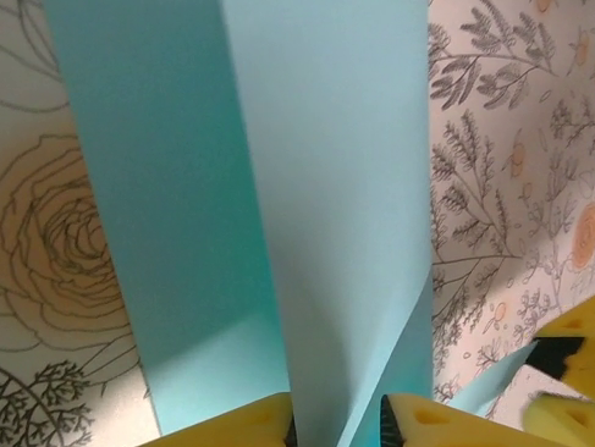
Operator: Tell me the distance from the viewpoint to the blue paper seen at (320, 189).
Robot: 12.2 centimetres
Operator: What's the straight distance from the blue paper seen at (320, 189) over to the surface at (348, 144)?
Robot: 1.5 centimetres
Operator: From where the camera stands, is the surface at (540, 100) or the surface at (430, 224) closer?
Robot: the surface at (430, 224)
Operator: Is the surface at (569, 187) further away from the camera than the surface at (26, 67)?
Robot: yes
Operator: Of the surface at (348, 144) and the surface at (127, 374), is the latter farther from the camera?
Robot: no
